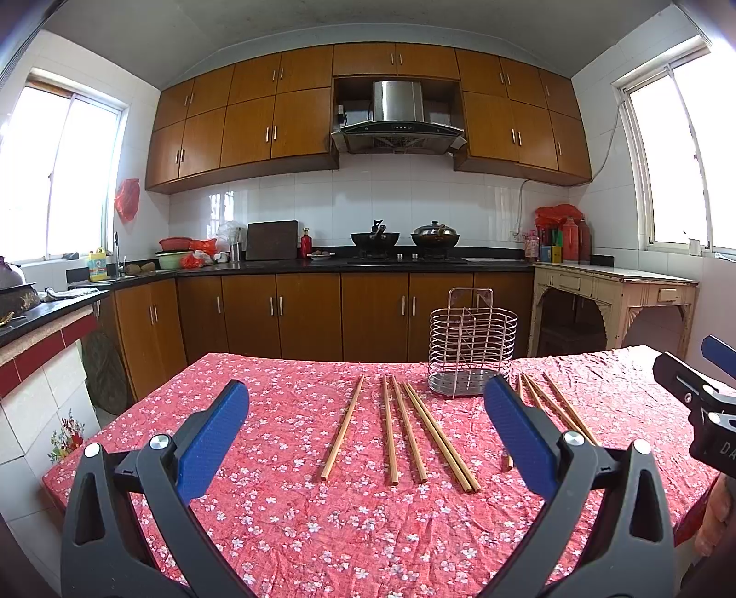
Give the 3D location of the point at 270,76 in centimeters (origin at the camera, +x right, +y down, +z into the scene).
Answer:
(-71.3, -164.0, 152.0)

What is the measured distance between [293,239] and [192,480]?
6.889 ft

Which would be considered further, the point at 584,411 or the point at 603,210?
the point at 603,210

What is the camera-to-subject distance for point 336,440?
32.7 cm

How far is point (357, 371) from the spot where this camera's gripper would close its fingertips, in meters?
0.418

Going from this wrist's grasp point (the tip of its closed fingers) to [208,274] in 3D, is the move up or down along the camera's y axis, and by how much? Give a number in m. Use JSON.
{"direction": "up", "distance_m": 0.189}

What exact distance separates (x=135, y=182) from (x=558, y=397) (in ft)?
8.503

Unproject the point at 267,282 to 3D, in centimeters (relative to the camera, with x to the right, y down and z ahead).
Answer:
(-57.5, -9.7, 157.7)

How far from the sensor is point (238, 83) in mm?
1532

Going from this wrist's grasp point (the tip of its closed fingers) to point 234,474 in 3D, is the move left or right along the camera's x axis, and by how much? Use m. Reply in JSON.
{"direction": "left", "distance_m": 0.146}

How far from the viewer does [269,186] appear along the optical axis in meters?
2.044

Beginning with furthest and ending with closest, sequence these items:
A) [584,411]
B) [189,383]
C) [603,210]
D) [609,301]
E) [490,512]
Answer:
[603,210]
[609,301]
[189,383]
[584,411]
[490,512]

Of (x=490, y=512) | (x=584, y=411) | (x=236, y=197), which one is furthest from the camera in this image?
(x=236, y=197)

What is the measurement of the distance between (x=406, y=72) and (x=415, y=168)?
76.0cm

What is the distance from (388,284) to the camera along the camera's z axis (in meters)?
1.562

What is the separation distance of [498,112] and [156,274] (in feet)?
8.263

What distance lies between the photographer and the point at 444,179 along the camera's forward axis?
1985mm

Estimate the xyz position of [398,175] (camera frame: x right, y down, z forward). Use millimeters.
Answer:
(234, -927, 1996)

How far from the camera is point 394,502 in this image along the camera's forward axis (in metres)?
0.224

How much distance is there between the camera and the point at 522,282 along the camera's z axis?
152.9cm

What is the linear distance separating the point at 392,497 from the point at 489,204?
2208 mm

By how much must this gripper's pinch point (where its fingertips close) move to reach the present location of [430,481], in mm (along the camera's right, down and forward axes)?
(67, 158, 119)

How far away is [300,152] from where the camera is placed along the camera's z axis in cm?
163.0

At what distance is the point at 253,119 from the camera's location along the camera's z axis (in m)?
1.591

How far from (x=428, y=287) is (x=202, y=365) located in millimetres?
1271

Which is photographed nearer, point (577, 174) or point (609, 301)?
point (609, 301)

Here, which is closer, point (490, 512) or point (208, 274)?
point (490, 512)
